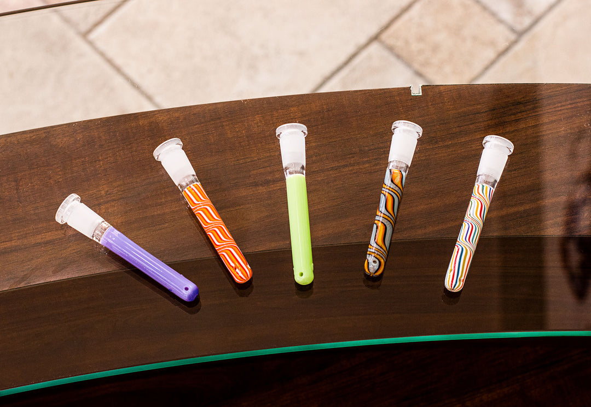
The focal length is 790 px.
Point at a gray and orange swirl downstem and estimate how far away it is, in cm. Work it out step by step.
Location: (390, 194)
Opposite edges: (371, 277), (408, 121)
Apparent size = sqrt((408 - 371)**2 + (277 - 121)**2) = 160 px
Physical size ~ 10.8 cm
Distance from the camera = focal length * physical size / apparent size = 790 * 10.8 / 160 = 53.3 cm
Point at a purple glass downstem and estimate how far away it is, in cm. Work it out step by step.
Location: (123, 246)
Opposite edges: (61, 204), (196, 297)
Apparent size = sqrt((196 - 61)**2 + (297 - 204)**2) = 164 px
Physical size ~ 11.0 cm
Distance from the camera = focal length * physical size / apparent size = 790 * 11.0 / 164 = 53.0 cm
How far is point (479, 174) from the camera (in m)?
0.543
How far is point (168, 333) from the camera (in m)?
0.515
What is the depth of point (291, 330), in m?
0.516
